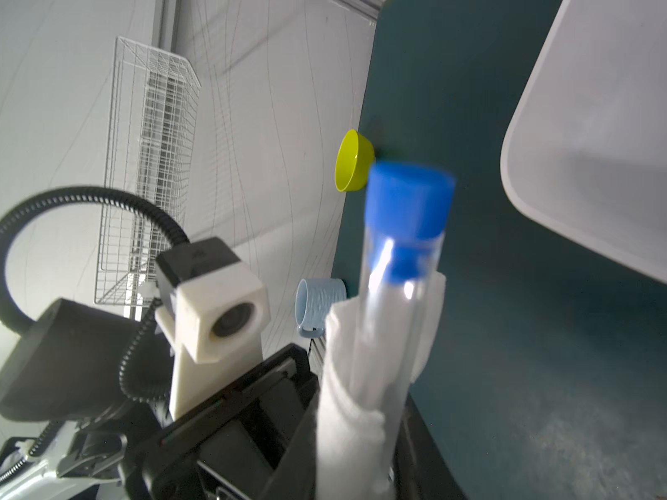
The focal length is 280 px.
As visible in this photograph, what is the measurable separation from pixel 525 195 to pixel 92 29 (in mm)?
691

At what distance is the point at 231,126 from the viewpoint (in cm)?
59.1

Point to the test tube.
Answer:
(386, 341)

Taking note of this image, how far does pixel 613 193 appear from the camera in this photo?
179 mm

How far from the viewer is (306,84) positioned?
61.4cm

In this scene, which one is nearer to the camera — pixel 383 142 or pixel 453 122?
pixel 453 122

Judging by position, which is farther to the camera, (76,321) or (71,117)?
(71,117)

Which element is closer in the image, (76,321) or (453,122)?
(76,321)

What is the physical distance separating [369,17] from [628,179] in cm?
64.2

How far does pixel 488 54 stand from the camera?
30.4 cm

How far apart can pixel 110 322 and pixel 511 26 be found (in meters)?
0.429

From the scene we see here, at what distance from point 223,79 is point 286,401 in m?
0.604

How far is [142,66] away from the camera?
51.0 cm

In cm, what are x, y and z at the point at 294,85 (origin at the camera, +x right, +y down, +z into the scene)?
(-8.2, -33.2, 60.8)

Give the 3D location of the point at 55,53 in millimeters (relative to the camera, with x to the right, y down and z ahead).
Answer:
(-451, -299, 491)

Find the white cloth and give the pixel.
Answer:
(340, 389)

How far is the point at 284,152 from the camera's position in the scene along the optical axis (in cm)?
63.0

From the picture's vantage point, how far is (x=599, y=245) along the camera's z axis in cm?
13.6

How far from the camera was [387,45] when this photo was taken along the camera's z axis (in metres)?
0.553
